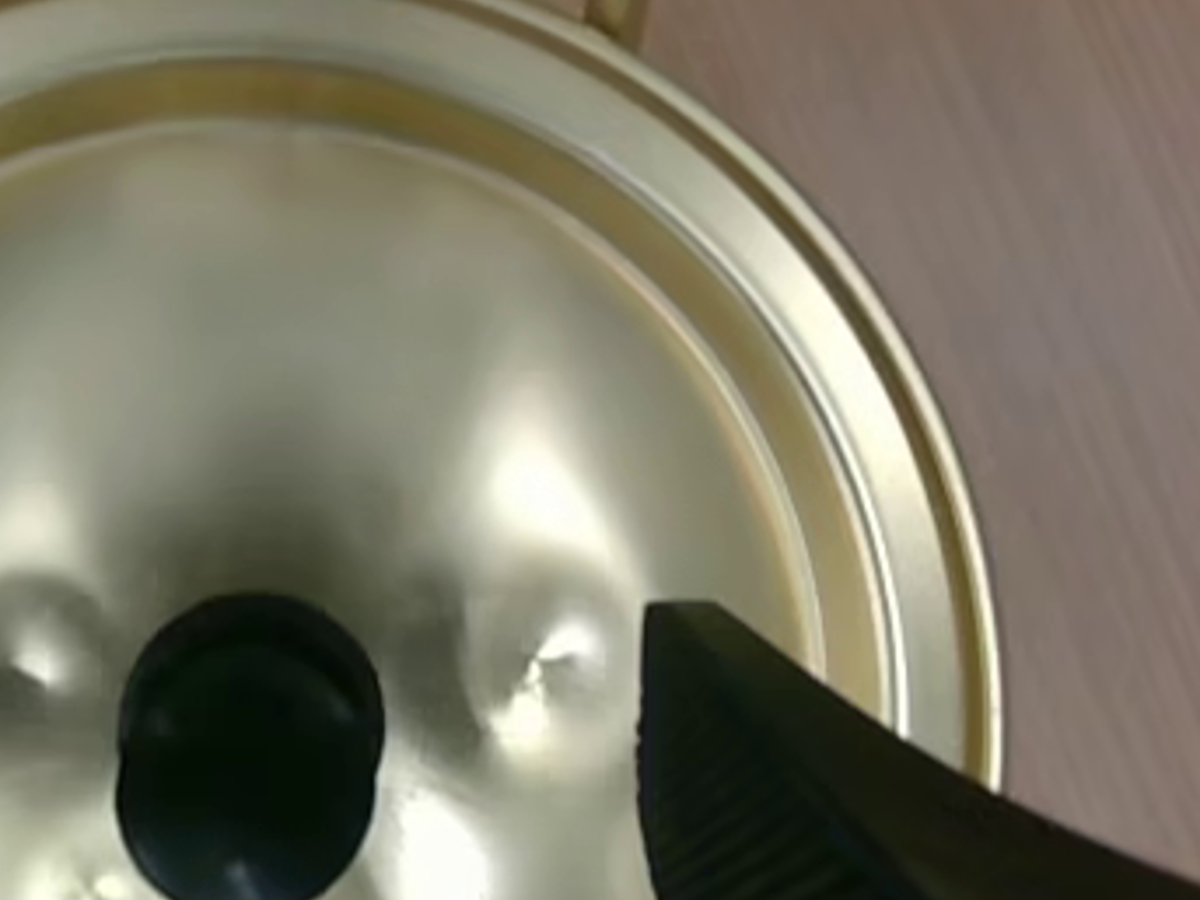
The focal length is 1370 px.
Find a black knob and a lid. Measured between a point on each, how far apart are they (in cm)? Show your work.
Black knob: at (253, 698), depth: about 12.5 cm
Lid: at (253, 348), depth: about 15.8 cm
Offset across the image: about 3.2 cm
Depth offset = 15.8 - 12.5 = 3.3 cm
Total distance = sqrt(offset across the image^2 + depth offset^2) = sqrt(3.2^2 + 3.3^2) = 4.6 cm
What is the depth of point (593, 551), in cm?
15.7
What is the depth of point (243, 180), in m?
0.16
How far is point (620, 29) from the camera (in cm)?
15.5
